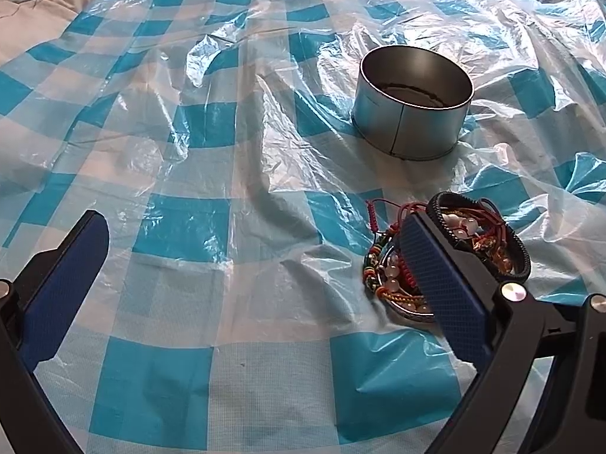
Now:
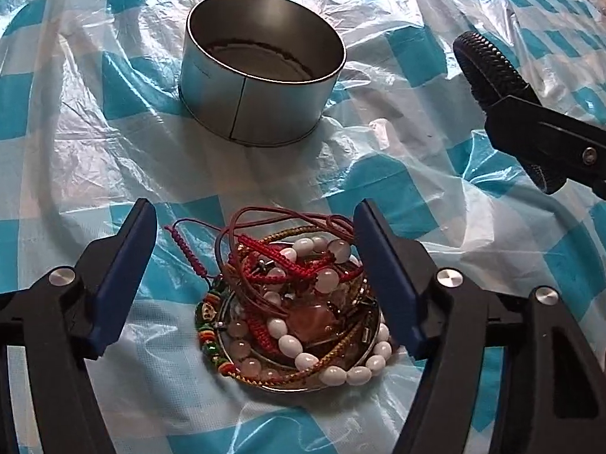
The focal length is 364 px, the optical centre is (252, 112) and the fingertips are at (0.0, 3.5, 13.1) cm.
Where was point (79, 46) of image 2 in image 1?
[275, 85]
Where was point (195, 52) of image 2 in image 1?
[368, 90]
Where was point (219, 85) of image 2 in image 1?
[385, 114]
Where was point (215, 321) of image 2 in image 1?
[376, 264]
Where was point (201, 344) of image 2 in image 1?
[365, 278]
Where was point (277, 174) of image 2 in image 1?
[424, 178]
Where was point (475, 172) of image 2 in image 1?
[576, 185]
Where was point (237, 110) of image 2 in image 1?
[396, 133]
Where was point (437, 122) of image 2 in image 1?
[547, 146]
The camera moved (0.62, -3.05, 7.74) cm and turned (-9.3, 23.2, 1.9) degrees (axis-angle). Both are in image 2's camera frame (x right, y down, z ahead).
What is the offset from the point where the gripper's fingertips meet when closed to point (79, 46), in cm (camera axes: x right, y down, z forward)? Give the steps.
In image 1: (275, 85)
Lens distortion: too large to triangulate
Depth ~ 22.7 cm
Right of the camera ~ -11.8 cm
Down from the camera ~ -4.5 cm
From the fingertips = (right, down, depth) - fingertips = (-11.8, -4.5, 22.7) - (0.0, 3.5, 13.1) = (-11.8, -8.0, 9.6) cm
Between the fingers? no
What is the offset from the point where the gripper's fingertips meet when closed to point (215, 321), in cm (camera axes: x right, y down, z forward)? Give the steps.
In image 1: (376, 264)
Lens distortion: large, but it has little effect on this depth
With the camera's turn undone = (376, 264) rotated by (9.3, -23.2, -1.9) degrees = (225, 191)
Disparity in y = 191 - 321 = -130 px
Pixels from centre = 191 - 112 = 79 px
Depth = (focal length * move down - pixels from centre * move ahead) / disparity = (364 * (-3.05) - 79 * 7.74) / (-130) = (-1110.2 - 611.46) / (-130) = -1721.66 / (-130) = 13.2 cm
Right of the camera ~ -1.5 cm
Down from the camera ~ 8.6 cm
From the fingertips = (right, down, depth) - fingertips = (-1.5, 8.6, 13.2) - (0.0, 3.5, 13.1) = (-1.5, 5.1, 0.1) cm
Between the fingers? no
